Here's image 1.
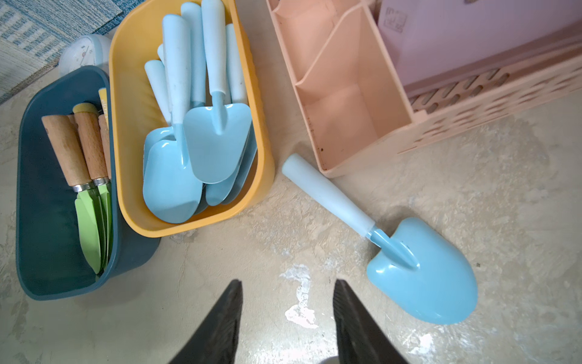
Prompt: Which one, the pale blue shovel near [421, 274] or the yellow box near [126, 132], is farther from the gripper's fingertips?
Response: The yellow box

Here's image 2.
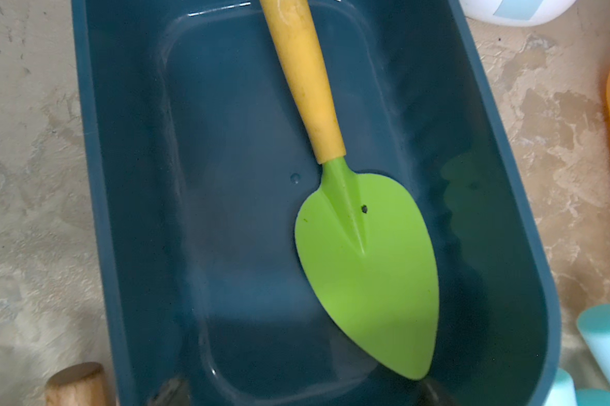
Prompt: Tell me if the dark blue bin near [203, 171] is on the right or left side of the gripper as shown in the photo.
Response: Left

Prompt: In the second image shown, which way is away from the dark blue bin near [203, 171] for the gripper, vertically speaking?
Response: Down

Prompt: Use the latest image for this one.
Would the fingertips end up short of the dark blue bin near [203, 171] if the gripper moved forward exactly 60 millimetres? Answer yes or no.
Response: Yes

